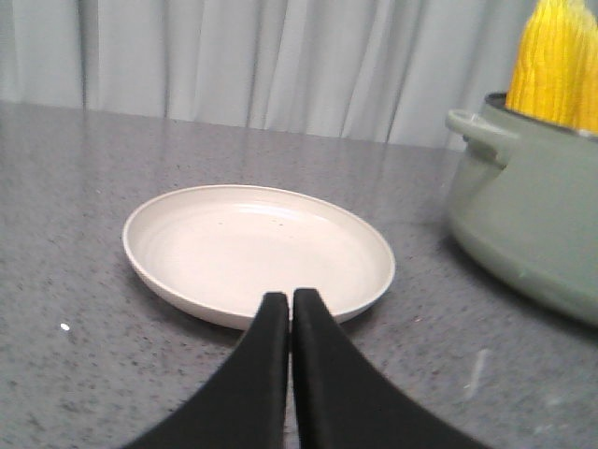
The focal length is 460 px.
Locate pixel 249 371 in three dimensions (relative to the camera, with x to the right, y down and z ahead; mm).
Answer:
(-6, 27, 78)

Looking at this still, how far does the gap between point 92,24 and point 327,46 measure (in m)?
0.349

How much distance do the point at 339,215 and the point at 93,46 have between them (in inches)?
19.31

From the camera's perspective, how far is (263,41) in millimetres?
711

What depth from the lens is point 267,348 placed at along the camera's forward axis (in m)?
0.086

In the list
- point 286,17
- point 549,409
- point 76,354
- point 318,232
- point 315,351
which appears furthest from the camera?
point 286,17

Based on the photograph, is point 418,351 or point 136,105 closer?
point 418,351

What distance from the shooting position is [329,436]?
0.060m

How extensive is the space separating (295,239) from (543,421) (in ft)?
0.669

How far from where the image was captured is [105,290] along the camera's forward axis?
0.286 meters

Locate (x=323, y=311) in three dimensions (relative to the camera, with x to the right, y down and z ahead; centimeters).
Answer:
(0.8, 2.2, 10.1)

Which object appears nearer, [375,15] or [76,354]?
[76,354]

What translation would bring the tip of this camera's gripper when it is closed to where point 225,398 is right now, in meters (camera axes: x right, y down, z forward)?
(-0.009, -0.001, -0.050)

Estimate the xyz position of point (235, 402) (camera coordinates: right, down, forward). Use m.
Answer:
(-0.008, 0.029, 0.069)

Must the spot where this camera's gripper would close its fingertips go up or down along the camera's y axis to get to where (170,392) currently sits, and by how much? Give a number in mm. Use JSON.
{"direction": "down", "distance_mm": 56}

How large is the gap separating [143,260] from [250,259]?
76 millimetres

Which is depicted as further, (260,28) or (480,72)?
(480,72)

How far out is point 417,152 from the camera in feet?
2.448

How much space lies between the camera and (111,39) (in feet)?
2.173

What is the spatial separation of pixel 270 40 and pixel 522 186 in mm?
488

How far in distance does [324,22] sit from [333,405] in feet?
2.355

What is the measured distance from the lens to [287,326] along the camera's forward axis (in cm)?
9.6

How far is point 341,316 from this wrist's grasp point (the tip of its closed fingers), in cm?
15.3

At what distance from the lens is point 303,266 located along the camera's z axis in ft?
1.115

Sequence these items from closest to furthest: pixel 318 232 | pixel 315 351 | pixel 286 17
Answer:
pixel 315 351
pixel 318 232
pixel 286 17

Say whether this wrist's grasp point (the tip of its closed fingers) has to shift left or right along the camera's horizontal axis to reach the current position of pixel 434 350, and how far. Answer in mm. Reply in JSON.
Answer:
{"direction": "right", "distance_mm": 90}

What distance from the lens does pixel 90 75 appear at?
689 millimetres
